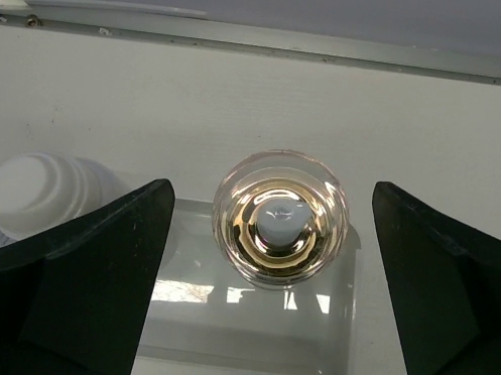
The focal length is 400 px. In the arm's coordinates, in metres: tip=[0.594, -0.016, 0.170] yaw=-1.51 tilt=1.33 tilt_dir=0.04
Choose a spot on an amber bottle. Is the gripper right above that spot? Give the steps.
Amber bottle: pixel (279, 219)
Where the gripper would land: (272, 189)
Error right in the picture ≈ 0.002 m
Error up in the picture ≈ -0.015 m
Picture right, in the arm's axes = (cos(yaw), sin(yaw)) = (cos(-1.51), sin(-1.51)) = (0.061, -0.998)
Picture up, in the arm's axes = (-sin(yaw), cos(yaw)) = (0.998, 0.061)
Move = error right × picture right + error up × picture up = 0.002 × (0.061, -0.998) + (-0.015) × (0.998, 0.061) = (-0.015, -0.003) m
New position = tip + move = (0.594, -0.016) + (-0.015, -0.003) = (0.579, -0.019) m
Distance to move = √((-0.015)² + (-0.003)²) = 0.015 m
Lined up (within 0.02 m)? 0.015 < 0.02, so yes
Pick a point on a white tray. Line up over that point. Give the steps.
White tray: pixel (252, 340)
Where the gripper would land: (272, 189)
Error right in the picture ≈ -0.004 m
Error up in the picture ≈ -0.055 m
Picture right, in the arm's axes = (cos(yaw), sin(yaw)) = (cos(-1.51), sin(-1.51)) = (0.061, -0.998)
Picture up, in the arm's axes = (-sin(yaw), cos(yaw)) = (0.998, 0.061)
Move = error right × picture right + error up × picture up = -0.004 × (0.061, -0.998) + (-0.055) × (0.998, 0.061) = (-0.055, 0.001) m
New position = tip + move = (0.594, -0.016) + (-0.055, 0.001) = (0.539, -0.015) m
Distance to move = √((-0.055)² + 0.001²) = 0.055 m
Lined up before the move (within 0.02 m)? 0.055 ≥ 0.02, so no
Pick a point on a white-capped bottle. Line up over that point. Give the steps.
White-capped bottle: pixel (34, 193)
Where the gripper would land: (272, 189)
Error right in the picture ≈ -0.078 m
Error up in the picture ≈ -0.009 m
Picture right, in the arm's axes = (cos(yaw), sin(yaw)) = (cos(-1.51), sin(-1.51)) = (0.061, -0.998)
Picture up, in the arm's axes = (-sin(yaw), cos(yaw)) = (0.998, 0.061)
Move = error right × picture right + error up × picture up = -0.078 × (0.061, -0.998) + (-0.009) × (0.998, 0.061) = (-0.014, 0.077) m
New position = tip + move = (0.594, -0.016) + (-0.014, 0.077) = (0.580, 0.061) m
Distance to move = √((-0.014)² + 0.077²) = 0.078 m
Lined up before the move (within 0.02 m)? 0.078 ≥ 0.02, so no
